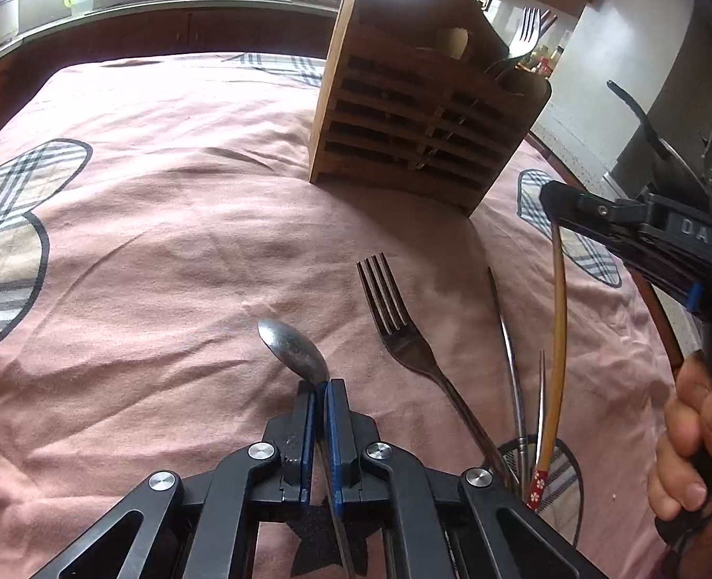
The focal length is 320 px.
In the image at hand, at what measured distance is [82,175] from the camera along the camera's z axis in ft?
0.504

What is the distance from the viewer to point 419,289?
187 millimetres

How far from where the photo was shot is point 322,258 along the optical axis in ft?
0.579

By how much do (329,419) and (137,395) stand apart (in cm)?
7.7

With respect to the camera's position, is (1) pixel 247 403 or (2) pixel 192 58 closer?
(1) pixel 247 403

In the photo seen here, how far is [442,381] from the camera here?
15.5 centimetres

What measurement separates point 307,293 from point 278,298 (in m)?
0.015

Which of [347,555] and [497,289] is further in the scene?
[497,289]

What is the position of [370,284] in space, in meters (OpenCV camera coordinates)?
(0.008, -0.003, 0.176)

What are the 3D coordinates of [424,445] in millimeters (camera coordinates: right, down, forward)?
(33, 69, 132)

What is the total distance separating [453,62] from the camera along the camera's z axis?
155 mm

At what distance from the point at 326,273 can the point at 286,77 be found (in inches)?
12.52

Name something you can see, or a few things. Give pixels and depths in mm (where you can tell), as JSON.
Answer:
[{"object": "slatted wooden utensil holder", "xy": [427, 120], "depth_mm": 190}, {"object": "metal spoon", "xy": [293, 351]}, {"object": "pan", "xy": [647, 126]}, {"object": "fork", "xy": [401, 325], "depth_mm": 167}]

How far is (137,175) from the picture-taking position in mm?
168

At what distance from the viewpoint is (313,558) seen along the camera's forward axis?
0.290ft

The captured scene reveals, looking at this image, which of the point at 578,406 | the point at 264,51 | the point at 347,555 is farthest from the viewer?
the point at 264,51

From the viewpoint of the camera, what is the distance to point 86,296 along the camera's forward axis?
113 mm

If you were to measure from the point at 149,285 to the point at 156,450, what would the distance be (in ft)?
0.252
